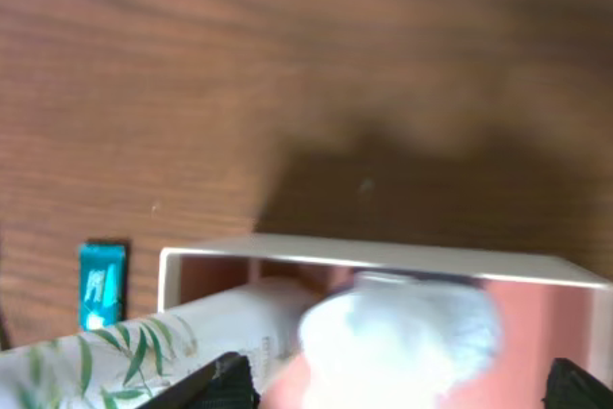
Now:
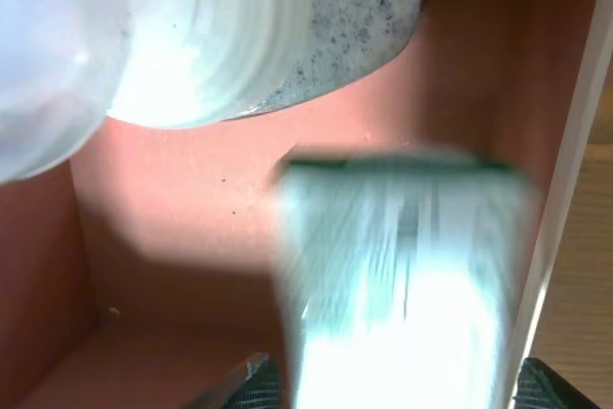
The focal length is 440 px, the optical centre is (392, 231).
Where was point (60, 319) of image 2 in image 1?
out of view
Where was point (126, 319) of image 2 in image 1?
out of view
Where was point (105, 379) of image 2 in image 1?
out of view
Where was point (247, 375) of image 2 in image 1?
on the gripper
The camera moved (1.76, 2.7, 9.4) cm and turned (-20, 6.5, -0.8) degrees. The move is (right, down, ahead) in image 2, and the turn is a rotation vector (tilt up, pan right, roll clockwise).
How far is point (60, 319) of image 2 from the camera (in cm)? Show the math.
Same point in image 1: out of view, so can't triangulate
Depth by eye ≈ 19.6 cm
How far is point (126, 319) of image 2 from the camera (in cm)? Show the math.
Same point in image 1: out of view, so can't triangulate
Depth by eye ≈ 22.8 cm
